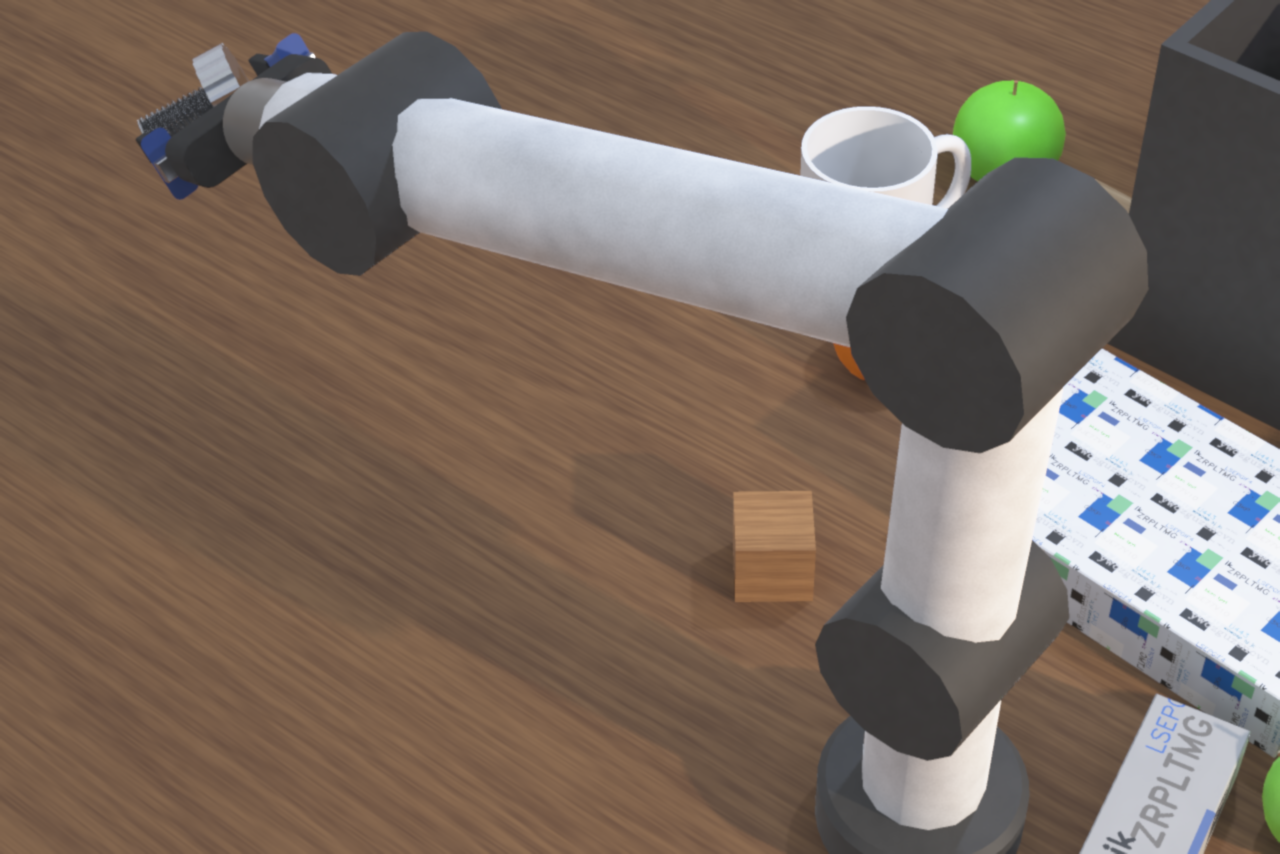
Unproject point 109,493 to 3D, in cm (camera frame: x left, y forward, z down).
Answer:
(30.7, 119.0, 3.8)

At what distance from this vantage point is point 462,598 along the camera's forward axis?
3.706ft

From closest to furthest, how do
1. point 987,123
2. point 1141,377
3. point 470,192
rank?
point 470,192
point 1141,377
point 987,123

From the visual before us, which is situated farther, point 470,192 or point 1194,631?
point 1194,631

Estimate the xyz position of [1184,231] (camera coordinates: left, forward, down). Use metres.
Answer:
(-0.308, 1.164, -0.111)

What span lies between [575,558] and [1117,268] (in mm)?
465

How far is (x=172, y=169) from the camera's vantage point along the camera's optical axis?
40.99 inches

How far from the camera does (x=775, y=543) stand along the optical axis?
1096 millimetres

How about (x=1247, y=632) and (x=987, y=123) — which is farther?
(x=987, y=123)

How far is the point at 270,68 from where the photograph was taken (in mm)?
1055

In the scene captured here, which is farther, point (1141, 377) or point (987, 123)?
point (987, 123)

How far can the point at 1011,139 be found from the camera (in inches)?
51.68

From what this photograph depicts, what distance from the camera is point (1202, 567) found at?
1075mm

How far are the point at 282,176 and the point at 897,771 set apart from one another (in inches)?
15.37

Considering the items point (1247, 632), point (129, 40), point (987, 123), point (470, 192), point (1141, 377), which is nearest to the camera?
point (470, 192)

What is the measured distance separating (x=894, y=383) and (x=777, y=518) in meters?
0.344

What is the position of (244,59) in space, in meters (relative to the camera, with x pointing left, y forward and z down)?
(0.285, 1.483, -0.265)

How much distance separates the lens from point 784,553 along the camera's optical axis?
1.094m

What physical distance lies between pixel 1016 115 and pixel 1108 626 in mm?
382

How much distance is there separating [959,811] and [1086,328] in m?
0.315

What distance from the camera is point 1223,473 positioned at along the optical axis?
3.677ft

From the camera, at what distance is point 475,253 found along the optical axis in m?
1.329

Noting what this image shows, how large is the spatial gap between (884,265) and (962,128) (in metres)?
0.602
